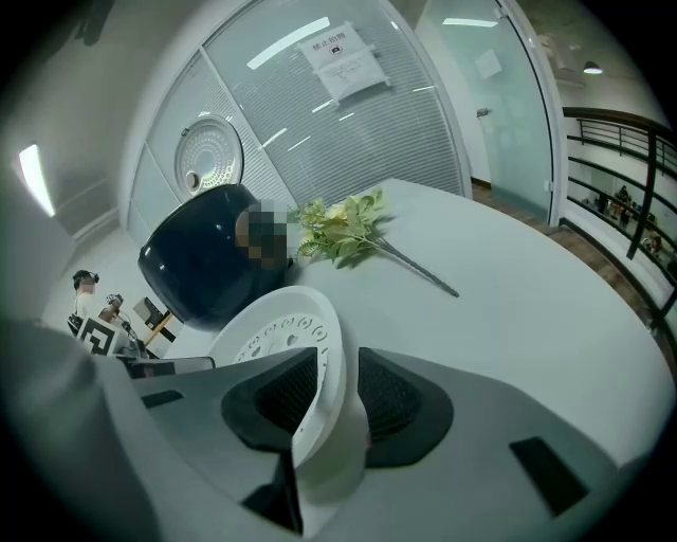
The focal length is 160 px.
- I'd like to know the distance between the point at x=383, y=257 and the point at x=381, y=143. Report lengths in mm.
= 890
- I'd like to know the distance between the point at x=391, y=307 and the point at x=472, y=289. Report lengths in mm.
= 85
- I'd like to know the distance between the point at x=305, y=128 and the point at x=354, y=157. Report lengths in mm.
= 345
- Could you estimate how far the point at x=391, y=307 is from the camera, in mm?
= 165
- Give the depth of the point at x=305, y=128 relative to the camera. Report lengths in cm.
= 74.7
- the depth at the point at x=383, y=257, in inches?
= 9.3
